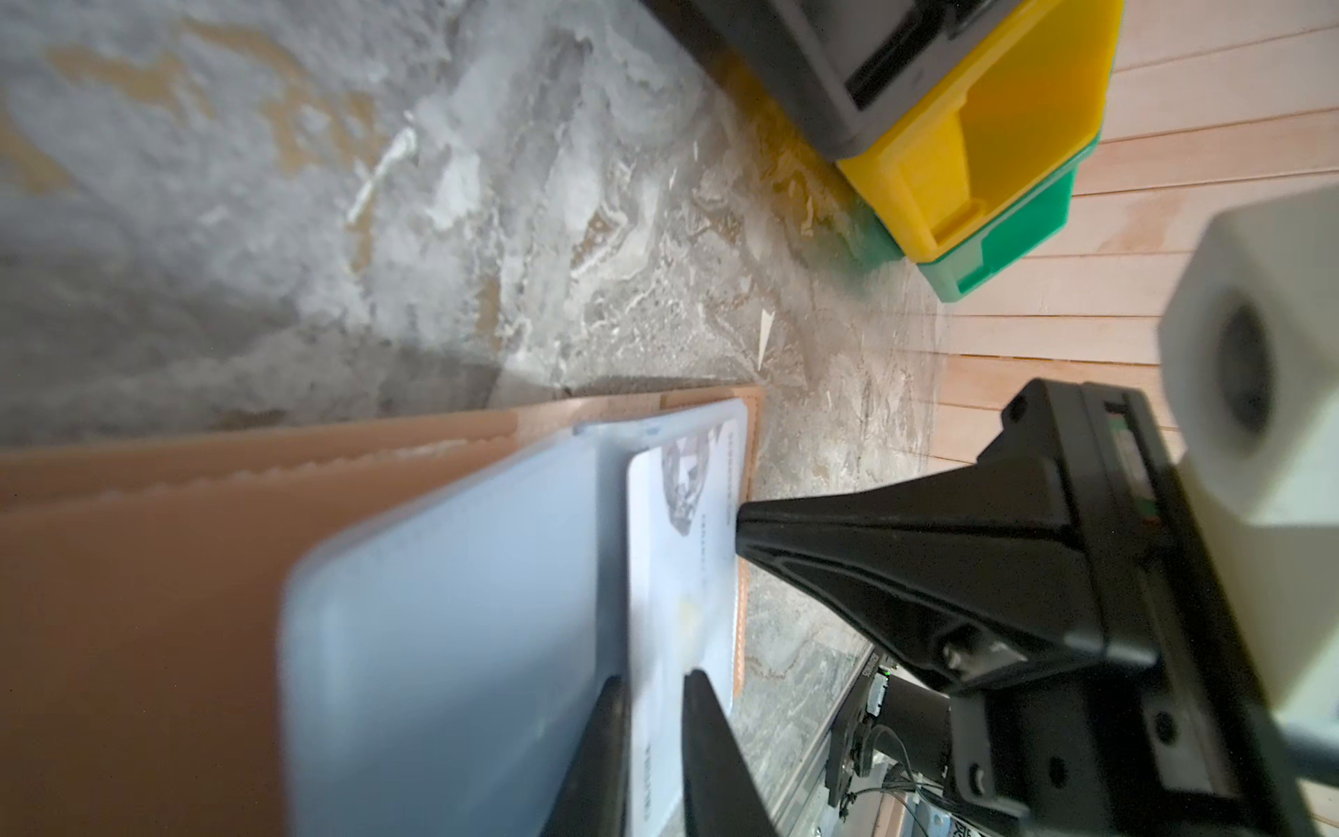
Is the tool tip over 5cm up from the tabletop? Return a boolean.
False.

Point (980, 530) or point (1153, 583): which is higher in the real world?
point (1153, 583)

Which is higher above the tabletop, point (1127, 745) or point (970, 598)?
point (1127, 745)

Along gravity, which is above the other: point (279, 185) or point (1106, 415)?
point (1106, 415)

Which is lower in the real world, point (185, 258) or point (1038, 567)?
point (185, 258)

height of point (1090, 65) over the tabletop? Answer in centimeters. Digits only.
7.4

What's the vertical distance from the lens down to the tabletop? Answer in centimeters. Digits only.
6.9

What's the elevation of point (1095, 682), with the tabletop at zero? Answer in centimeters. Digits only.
9.4

